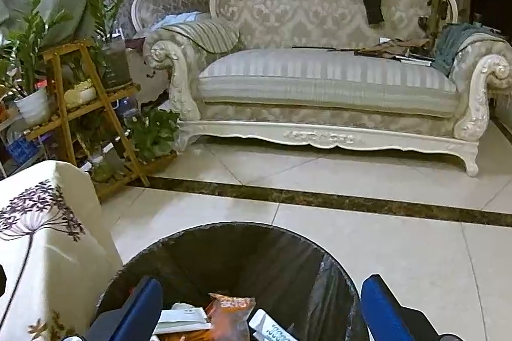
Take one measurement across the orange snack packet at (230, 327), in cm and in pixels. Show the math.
Real size ~ 4.3 cm
Edge pixels: (210, 325), (249, 329)
Size in pixels = sqrt((249 - 210)**2 + (329 - 325)**2) = 39 px
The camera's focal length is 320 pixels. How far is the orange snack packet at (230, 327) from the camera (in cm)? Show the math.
Depth = focal length * real size / size in pixels = 320 * 4.3 / 39 = 35.3 cm
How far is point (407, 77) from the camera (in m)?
1.218
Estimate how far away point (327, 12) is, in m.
1.658
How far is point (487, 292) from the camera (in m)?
0.826
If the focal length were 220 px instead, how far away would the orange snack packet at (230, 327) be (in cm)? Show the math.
Depth = focal length * real size / size in pixels = 220 * 4.3 / 39 = 24.3 cm
